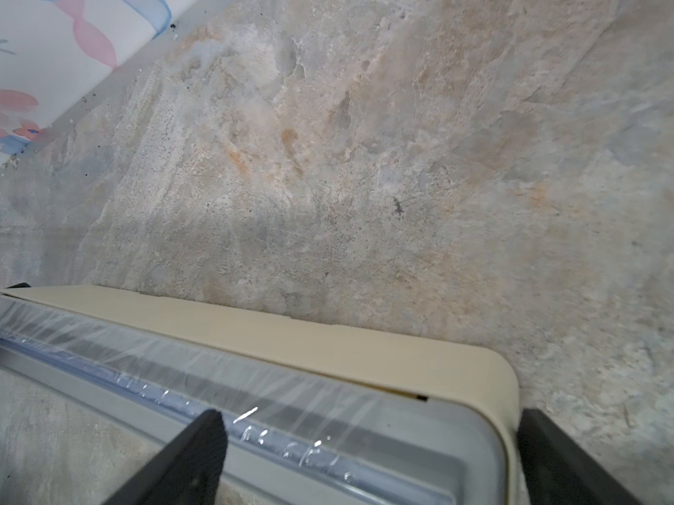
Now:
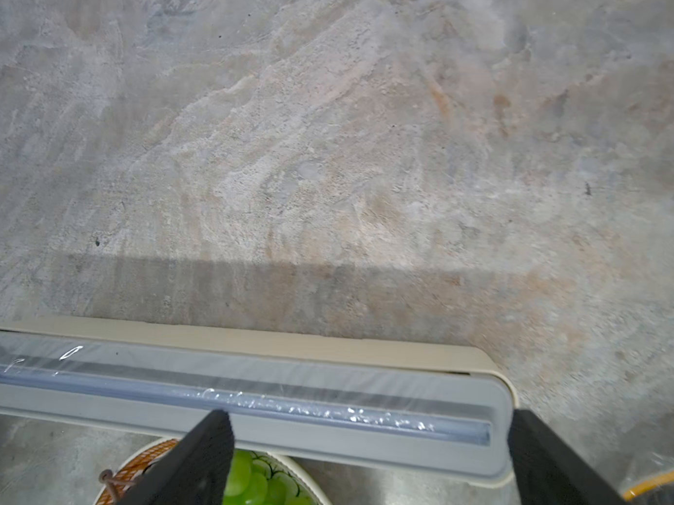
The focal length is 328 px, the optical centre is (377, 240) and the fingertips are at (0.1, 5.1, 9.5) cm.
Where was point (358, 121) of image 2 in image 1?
[182, 210]
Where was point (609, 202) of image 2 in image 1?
[425, 214]
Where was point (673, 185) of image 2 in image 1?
[501, 160]
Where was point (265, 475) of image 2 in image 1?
out of view
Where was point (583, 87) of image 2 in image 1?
[363, 80]
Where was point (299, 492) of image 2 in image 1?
out of view
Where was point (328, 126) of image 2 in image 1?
[163, 226]
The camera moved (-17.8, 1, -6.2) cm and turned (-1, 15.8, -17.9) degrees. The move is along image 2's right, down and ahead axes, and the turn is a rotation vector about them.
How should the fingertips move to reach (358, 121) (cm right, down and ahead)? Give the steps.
Same point in image 1: (182, 210)
Lens distortion: small
Corrected for the turn = (182, 210) rotated by (1, -15.8, 17.9) degrees = (58, 107)
Shift in x = 58 - 358 = -300 px
Pixels from centre = 58 - 377 = -319 px
Depth = (focal length · move right - pixels from centre · move ahead) / shift = (328 · (-17.8) - (-319) · (-6.2)) / (-300) = (-5838.4 - 1977.8) / (-300) = -7816.2 / (-300) = 26.1 cm
Right of the camera ≈ -1.5 cm
Down from the camera ≈ -8.9 cm
Offset = (right, down, depth) - fingertips = (-1.5, -8.9, 26.1) - (0.1, 5.1, 9.5) = (-1.6, -14.0, 16.6) cm
If I closed now, would that point be between the fingertips? no
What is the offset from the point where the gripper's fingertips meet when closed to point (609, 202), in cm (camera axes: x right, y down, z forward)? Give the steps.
Same point in image 1: (425, 214)
Lens distortion: small
Corrected for the turn = (425, 214) rotated by (1, -15.8, 17.9) degrees = (342, 210)
Shift in x = 342 - 609 = -267 px
Pixels from centre = 342 - 377 = -35 px
Depth = (focal length · move right - pixels from centre · move ahead) / shift = (328 · (-17.8) - (-35) · (-6.2)) / (-267) = (-5838.4 - 217) / (-267) = -6055.4 / (-267) = 22.7 cm
Right of the camera ≈ 16.1 cm
Down from the camera ≈ -2.4 cm
Offset = (right, down, depth) - fingertips = (16.1, -2.4, 22.7) - (0.1, 5.1, 9.5) = (16.0, -7.5, 13.2) cm
If I closed now, would that point be between the fingertips? no
